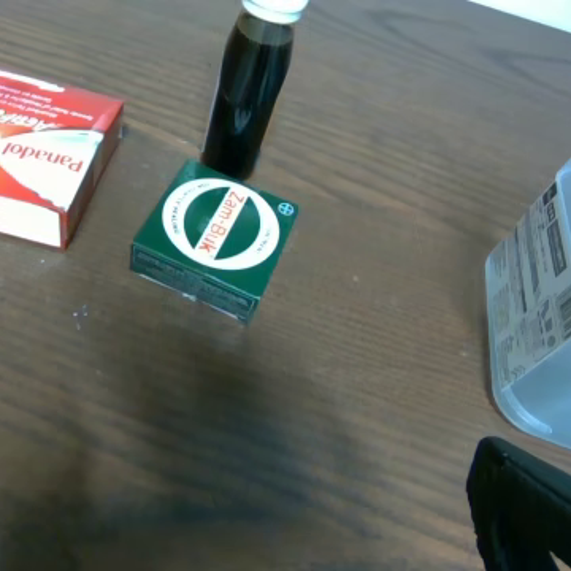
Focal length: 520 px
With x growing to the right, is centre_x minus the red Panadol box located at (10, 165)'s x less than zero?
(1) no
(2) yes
(1)
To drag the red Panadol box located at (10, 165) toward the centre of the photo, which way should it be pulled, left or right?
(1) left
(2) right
(2)
